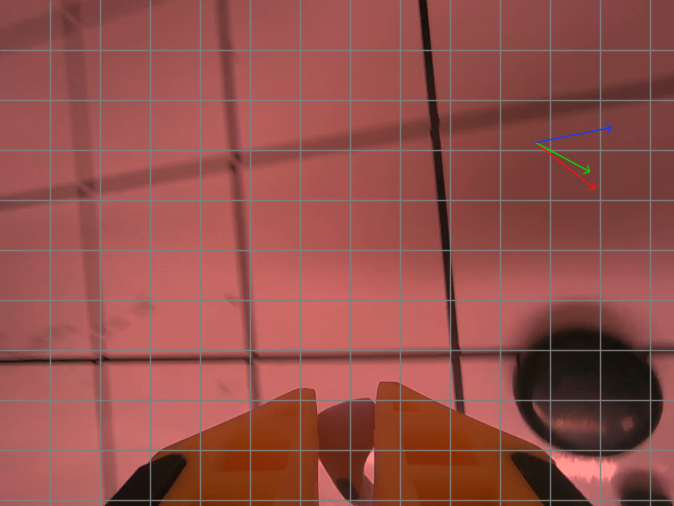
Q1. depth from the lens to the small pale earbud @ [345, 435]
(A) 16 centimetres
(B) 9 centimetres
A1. B

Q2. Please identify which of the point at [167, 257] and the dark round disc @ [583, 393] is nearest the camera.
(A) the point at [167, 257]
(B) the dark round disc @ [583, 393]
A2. B

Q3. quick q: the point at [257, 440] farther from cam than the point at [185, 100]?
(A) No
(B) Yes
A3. A

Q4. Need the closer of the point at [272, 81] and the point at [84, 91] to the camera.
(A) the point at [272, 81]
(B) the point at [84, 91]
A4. A

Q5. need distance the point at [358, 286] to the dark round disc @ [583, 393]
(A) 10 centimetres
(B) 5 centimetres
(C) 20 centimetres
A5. A

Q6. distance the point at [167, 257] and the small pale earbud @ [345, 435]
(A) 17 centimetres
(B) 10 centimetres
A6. A

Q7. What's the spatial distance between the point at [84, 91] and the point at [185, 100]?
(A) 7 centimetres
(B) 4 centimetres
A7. A

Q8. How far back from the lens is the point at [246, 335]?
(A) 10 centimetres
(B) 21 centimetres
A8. B

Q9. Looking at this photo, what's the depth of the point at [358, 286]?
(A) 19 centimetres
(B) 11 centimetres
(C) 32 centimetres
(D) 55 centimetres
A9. A

